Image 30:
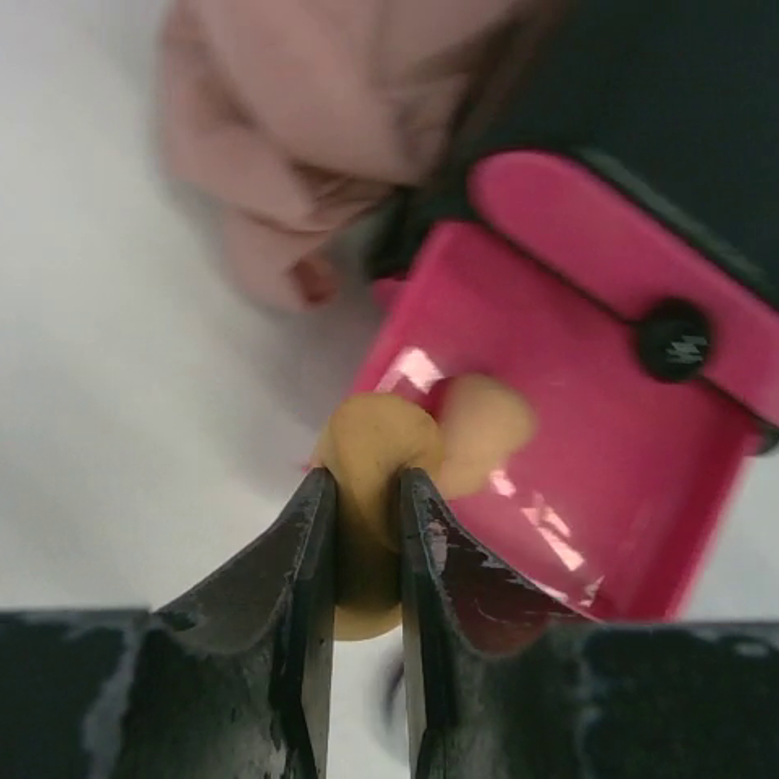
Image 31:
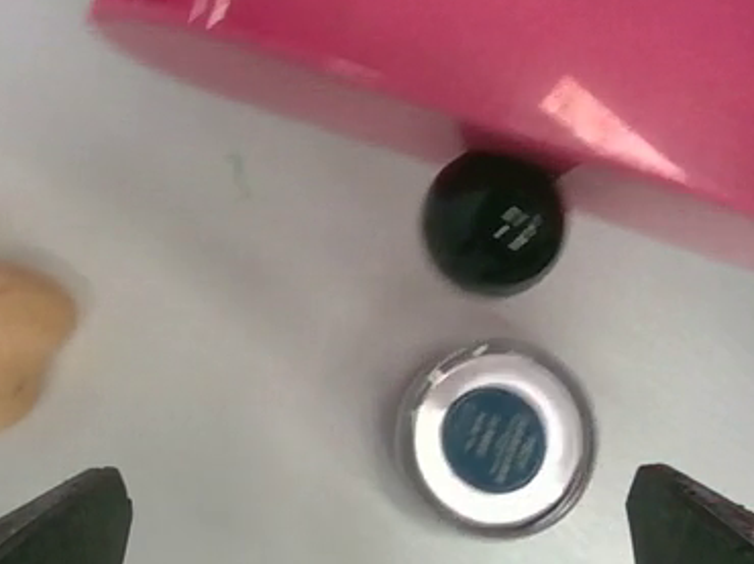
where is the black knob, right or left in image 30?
Right.
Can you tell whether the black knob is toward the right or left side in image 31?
Right.
